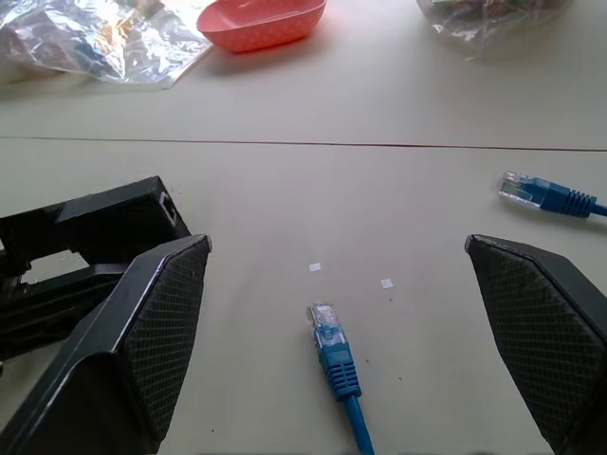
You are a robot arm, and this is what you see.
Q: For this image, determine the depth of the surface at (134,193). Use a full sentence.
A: The depth of the surface at (134,193) is 0.162 m.
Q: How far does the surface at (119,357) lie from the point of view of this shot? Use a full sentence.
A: The depth of the surface at (119,357) is 0.056 m.
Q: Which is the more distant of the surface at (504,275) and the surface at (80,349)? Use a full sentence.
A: Of the surface at (504,275) and the surface at (80,349), the one sitting further away is the surface at (504,275).
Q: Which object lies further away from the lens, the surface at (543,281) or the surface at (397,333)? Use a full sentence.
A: In this photo, of the surface at (543,281) and the surface at (397,333), the more distant one is the surface at (397,333).
